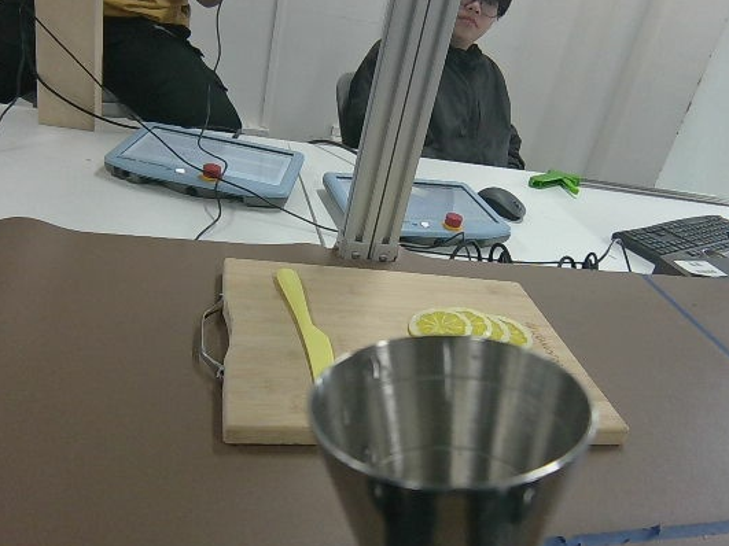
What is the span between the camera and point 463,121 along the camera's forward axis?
1.64m

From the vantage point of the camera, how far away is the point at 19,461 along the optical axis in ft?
1.33

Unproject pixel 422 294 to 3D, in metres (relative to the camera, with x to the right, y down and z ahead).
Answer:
(0.059, 0.022, 0.654)

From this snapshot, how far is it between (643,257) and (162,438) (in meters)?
1.02

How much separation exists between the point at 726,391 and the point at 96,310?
61.4cm

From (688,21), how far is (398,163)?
2.14 m

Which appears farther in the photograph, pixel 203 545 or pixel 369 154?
pixel 369 154

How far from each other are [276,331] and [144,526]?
7.80 inches

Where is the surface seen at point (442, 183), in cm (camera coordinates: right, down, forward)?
(15.1, -17.4, 122.5)

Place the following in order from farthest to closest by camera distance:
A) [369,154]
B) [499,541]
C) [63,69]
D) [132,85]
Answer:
[132,85] > [63,69] > [369,154] > [499,541]

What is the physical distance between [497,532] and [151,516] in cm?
26.6

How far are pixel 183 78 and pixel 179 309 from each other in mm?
984

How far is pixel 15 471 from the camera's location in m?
0.40

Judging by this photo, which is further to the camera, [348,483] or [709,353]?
[709,353]

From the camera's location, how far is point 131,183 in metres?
1.02

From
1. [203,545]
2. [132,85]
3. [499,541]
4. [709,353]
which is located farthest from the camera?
[132,85]

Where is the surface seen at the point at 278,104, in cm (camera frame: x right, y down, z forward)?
(-34.6, -67.4, 256.2)

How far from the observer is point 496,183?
1.41m

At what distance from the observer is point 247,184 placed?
3.403 ft

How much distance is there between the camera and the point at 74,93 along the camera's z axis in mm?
1153

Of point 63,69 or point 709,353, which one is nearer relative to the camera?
point 709,353

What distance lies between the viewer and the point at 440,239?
40.40 inches

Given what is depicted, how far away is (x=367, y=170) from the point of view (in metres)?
0.67
